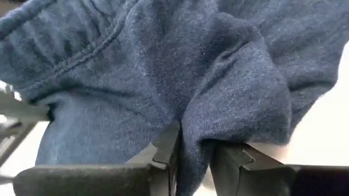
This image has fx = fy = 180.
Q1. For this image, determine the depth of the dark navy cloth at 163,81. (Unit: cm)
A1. 13 cm from the camera.

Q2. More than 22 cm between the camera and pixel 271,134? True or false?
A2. False.

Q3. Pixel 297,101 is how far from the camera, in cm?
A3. About 12 cm from the camera.

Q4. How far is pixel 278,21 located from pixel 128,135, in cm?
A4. Around 15 cm.

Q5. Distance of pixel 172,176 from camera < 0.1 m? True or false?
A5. True.

